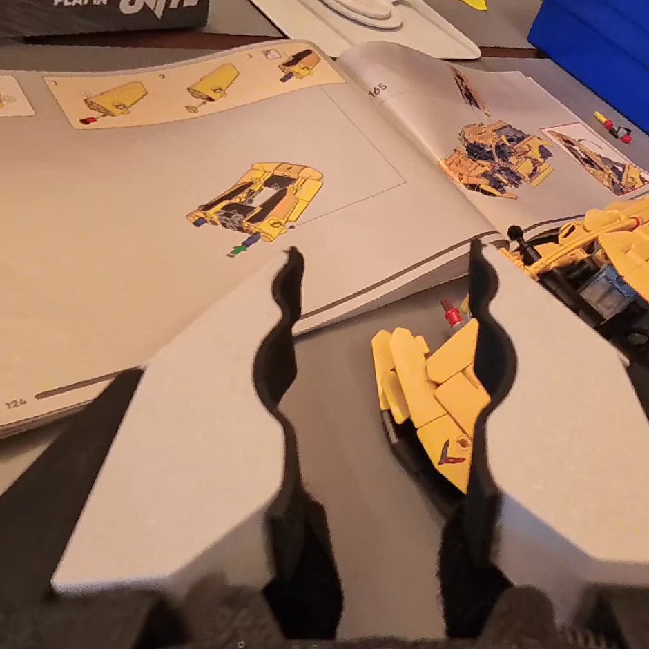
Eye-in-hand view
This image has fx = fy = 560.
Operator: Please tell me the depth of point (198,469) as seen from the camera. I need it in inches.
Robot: Roughly 3 inches from the viewpoint.
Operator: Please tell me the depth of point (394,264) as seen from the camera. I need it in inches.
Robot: Roughly 10 inches from the viewpoint.
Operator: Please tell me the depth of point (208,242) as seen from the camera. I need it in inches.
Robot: Roughly 10 inches from the viewpoint.
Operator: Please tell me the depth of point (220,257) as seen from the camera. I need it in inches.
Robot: Roughly 10 inches from the viewpoint.
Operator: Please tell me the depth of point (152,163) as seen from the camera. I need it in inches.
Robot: Roughly 11 inches from the viewpoint.
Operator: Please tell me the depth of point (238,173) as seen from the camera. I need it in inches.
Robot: Roughly 11 inches from the viewpoint.
